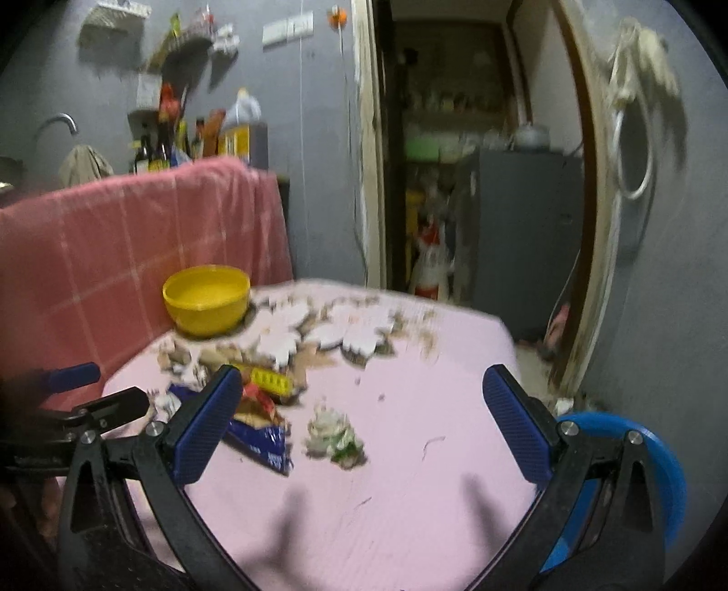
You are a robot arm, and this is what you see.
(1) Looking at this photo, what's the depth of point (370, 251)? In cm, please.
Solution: about 74.7cm
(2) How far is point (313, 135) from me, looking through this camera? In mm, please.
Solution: about 664mm
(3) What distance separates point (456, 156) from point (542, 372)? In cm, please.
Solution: about 148.4cm
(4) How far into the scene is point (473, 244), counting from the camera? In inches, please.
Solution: about 42.6in
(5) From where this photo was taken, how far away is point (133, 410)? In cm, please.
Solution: about 10.6cm
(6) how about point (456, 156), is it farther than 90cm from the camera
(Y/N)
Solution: Y
